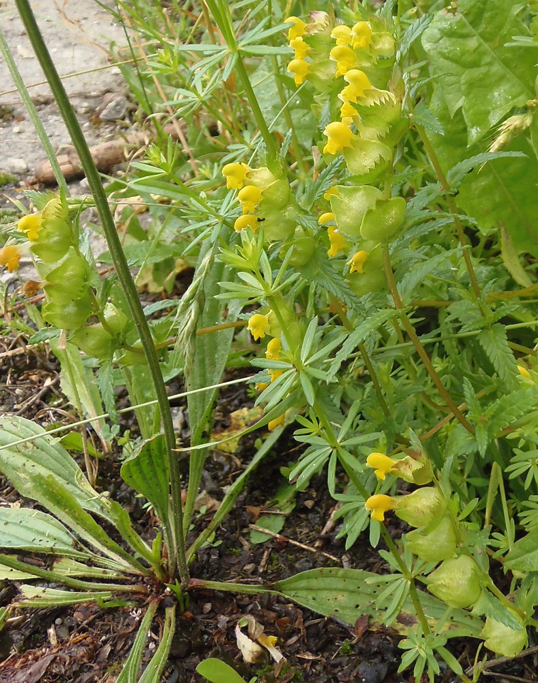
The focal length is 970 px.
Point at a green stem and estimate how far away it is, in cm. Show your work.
Location: (418, 343)
Opposite edges: (381, 244), (472, 433)
Apparent span = √((472 - 381)² + (433 - 244)²) = 210 px
Real span ≈ 5.9 cm
Distance = focal length × real span / apparent span = 970 × 5.9 / 210 = 27.3 cm
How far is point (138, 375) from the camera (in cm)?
36.8
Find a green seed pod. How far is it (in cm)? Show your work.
Location: (456, 582)
Opposite edges: (427, 584), (479, 580)
Apparent span = √((479 - 427)² + (584 - 580)²) = 52 px
Real span ≈ 1.4 cm
Distance = focal length × real span / apparent span = 970 × 1.4 / 52 = 26.1 cm
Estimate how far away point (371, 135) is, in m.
0.254
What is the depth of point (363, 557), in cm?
33.9
